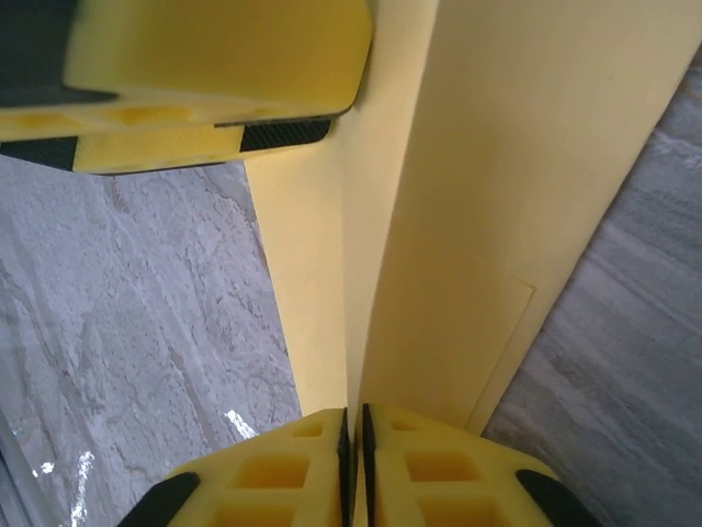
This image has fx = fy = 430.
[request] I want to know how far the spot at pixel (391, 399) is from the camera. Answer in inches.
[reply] ~3.8 in
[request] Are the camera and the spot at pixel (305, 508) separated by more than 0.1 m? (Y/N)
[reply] N
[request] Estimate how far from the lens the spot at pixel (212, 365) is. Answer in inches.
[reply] ~5.4 in
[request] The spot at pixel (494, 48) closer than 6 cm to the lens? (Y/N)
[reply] N
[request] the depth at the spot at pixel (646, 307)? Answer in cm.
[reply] ~7.0 cm
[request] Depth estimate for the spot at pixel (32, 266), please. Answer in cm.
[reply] ~23.0 cm
